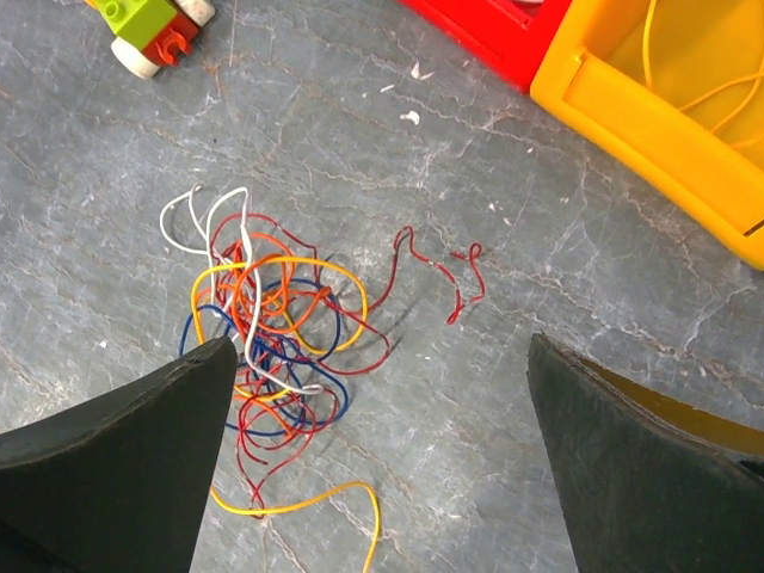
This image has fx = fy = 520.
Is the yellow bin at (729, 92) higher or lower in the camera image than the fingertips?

higher

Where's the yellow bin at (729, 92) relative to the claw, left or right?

right

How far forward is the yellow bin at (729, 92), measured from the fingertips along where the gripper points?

12.9cm

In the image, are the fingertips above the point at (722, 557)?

yes

